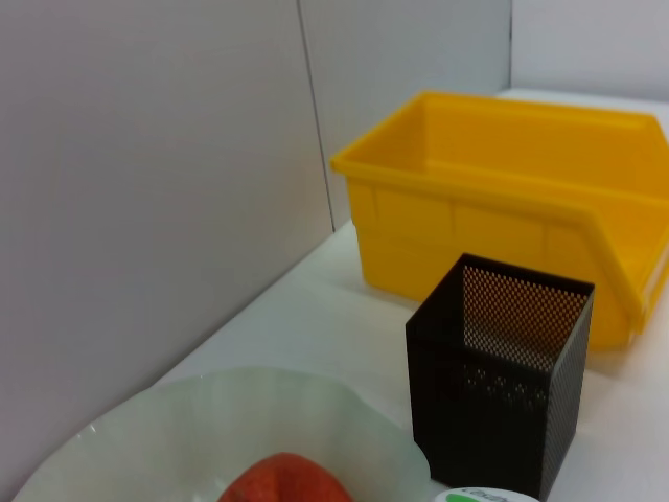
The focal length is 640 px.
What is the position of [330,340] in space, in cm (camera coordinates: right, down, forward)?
(0.2, 6.5, 47.9)

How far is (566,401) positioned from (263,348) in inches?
9.00

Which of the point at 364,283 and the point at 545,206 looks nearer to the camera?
the point at 545,206

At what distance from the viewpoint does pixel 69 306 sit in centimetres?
39.7

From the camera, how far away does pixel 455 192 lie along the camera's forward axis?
0.414 metres

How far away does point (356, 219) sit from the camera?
1.591ft

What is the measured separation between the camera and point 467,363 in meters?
0.303

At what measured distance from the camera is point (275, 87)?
0.494 m

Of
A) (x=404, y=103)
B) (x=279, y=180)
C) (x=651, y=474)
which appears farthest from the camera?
(x=404, y=103)

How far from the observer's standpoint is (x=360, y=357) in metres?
0.459

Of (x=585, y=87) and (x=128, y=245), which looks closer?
(x=128, y=245)

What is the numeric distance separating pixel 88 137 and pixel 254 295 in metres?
0.207

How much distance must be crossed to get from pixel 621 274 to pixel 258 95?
281mm

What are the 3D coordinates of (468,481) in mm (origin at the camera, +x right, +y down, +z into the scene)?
(77, 124, 349)

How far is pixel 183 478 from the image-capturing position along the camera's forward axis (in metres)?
0.381

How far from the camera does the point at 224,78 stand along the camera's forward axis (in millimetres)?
450

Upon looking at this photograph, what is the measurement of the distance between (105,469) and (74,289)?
0.109 meters

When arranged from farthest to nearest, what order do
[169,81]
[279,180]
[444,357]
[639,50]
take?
[639,50] > [279,180] > [169,81] > [444,357]

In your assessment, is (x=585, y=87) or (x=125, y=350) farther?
(x=585, y=87)

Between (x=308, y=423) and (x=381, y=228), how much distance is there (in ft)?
0.548

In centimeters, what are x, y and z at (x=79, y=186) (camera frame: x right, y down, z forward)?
(-14.7, -4.0, 38.2)

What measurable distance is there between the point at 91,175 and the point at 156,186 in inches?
1.95

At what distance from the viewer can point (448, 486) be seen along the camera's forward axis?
36.2 cm
